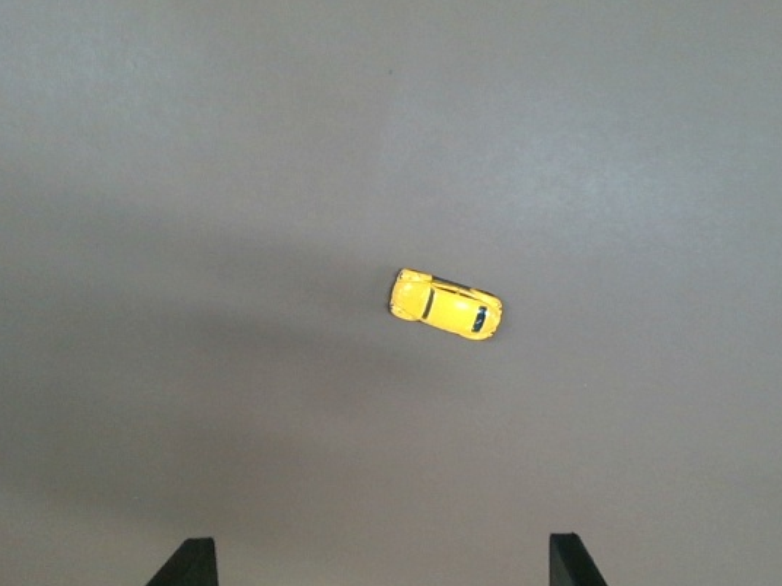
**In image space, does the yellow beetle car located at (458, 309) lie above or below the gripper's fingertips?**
Above

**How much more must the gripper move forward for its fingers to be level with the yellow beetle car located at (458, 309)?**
35.7 cm

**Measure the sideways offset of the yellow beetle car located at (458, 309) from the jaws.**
Right 4.7 cm

